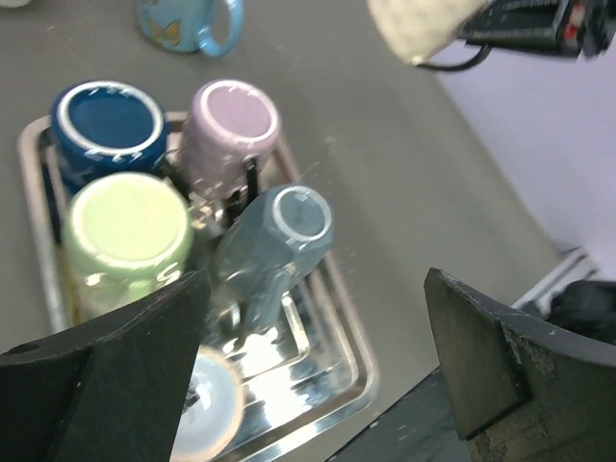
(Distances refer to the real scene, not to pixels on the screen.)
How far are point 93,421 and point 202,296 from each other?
0.069 metres

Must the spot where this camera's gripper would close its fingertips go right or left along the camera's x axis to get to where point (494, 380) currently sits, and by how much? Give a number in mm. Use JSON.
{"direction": "right", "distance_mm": 43}

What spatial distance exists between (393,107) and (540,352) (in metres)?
0.582

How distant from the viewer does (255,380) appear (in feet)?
1.089

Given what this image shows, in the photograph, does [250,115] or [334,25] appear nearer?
[250,115]

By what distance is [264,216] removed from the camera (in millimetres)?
281

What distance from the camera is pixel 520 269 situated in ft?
1.859

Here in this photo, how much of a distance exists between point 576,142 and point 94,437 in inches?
29.72

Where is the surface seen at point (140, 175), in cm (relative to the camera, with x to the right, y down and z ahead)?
(-12.5, -4.1, 27.1)

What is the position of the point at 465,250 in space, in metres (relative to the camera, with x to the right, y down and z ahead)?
(0.216, 0.027, 0.531)

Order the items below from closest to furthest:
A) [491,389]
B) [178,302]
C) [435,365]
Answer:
1. [491,389]
2. [178,302]
3. [435,365]

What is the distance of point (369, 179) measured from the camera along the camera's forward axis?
506 millimetres

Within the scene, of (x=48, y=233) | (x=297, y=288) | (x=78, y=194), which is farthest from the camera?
(x=297, y=288)

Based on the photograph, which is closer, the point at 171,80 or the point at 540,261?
the point at 171,80

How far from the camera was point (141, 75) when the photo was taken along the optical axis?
417 millimetres

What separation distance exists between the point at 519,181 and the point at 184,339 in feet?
2.310

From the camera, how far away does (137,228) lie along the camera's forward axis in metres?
0.255

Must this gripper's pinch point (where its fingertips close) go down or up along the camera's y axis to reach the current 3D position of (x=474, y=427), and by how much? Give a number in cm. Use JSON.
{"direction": "down", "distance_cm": 3.5}

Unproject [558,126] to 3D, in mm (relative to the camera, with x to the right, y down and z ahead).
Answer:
(418, -179, 633)

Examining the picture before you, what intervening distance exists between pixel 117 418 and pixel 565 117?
749 millimetres

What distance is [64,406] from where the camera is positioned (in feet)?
0.219

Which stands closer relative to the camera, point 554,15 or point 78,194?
point 78,194

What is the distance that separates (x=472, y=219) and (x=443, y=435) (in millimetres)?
311

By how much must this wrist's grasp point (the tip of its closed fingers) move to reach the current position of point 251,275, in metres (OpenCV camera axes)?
(-0.052, 0.017, 0.162)

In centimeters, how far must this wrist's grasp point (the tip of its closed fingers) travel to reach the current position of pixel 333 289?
25.9

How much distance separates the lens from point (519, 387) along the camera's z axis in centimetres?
7.9

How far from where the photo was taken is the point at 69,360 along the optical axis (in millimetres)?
68
